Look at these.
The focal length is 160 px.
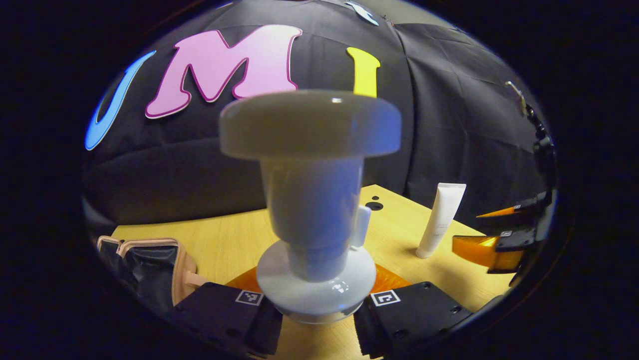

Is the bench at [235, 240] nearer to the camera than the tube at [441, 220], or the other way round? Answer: The tube
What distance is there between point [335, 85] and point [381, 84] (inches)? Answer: 8.2 inches
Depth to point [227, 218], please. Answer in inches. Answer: 14.1 inches
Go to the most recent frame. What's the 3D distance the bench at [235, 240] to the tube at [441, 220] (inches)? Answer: 15.7 inches
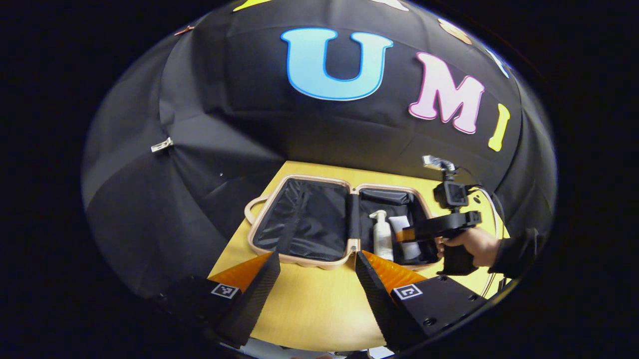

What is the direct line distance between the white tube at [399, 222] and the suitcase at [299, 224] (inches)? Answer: 11.3 inches
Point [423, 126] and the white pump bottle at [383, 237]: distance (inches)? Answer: 17.2 inches
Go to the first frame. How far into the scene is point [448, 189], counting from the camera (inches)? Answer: 7.3 inches
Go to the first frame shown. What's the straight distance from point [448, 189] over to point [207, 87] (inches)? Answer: 19.0 inches
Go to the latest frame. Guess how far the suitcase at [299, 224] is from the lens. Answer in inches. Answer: 16.2 inches
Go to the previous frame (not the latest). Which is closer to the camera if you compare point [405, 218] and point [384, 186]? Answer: Point [405, 218]
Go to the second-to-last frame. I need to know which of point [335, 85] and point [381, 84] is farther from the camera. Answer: Point [381, 84]
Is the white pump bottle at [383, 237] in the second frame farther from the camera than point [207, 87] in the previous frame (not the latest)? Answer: Yes
